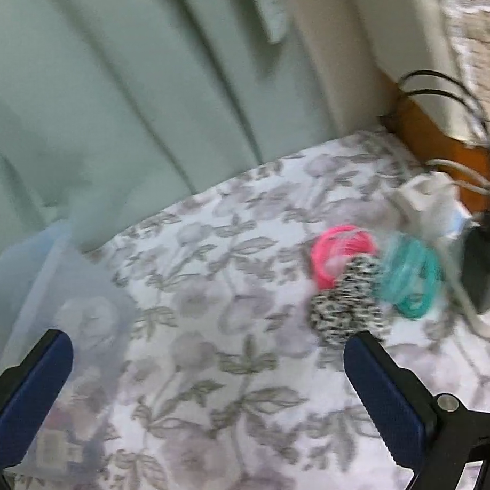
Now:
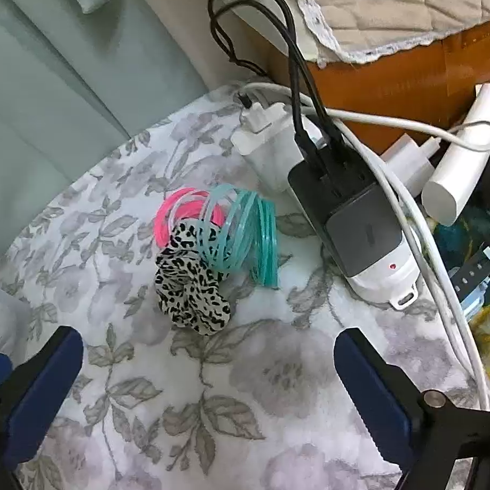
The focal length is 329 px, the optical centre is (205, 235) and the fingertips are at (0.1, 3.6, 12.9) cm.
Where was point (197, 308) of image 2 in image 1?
[364, 329]
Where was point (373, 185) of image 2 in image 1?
out of view
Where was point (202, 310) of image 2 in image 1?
[370, 331]
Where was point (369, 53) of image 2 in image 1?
out of view
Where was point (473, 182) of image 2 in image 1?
out of view
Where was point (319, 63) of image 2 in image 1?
[468, 145]
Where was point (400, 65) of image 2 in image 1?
out of view
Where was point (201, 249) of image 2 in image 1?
[373, 280]
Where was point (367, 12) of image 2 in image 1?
out of view
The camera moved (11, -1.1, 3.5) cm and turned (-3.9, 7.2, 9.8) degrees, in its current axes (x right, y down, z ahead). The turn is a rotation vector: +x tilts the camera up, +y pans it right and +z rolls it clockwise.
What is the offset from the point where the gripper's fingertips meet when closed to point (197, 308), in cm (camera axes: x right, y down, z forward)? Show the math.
In image 1: (364, 329)
Lens distortion: too large to triangulate
Depth ≈ 21.0 cm
Right of the camera = (x − centre x) × depth ÷ focal length = (197 − 205) × 21.0 ÷ 329 = -0.5 cm
Down from the camera = (y − centre y) × depth ÷ focal length = (308 − 235) × 21.0 ÷ 329 = 4.7 cm
Offset = (right, down, depth) − fingertips = (-0.5, 4.7, 21.0) − (0.1, 3.6, 12.9) = (-0.6, 1.1, 8.1) cm
Would closing now pinch that exact spot? no
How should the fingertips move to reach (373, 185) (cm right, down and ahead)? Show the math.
In image 1: out of view, so can't triangulate
Depth ≈ 12.5 cm
Right of the camera ≈ 7.1 cm
Down from the camera ≈ -2.1 cm
Offset = (right, down, depth) − fingertips = (7.1, -2.1, 12.5) − (0.1, 3.6, 12.9) = (7.0, -5.7, -0.4) cm
Would closing now pinch that exact spot? no
